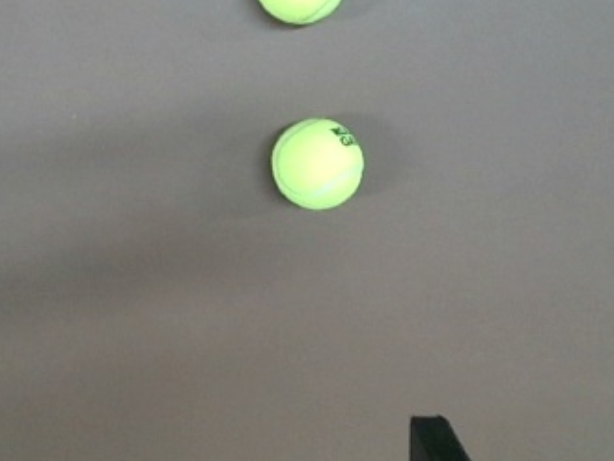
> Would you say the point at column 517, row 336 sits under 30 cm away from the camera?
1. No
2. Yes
1
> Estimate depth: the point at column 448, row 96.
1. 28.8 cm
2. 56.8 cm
2
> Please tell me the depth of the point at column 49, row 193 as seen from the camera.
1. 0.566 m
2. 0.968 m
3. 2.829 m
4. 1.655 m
1
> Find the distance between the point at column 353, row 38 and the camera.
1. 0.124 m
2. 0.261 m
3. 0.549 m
3
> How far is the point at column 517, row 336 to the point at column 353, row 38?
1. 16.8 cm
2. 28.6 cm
2
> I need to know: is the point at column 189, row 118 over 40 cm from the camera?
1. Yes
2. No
1
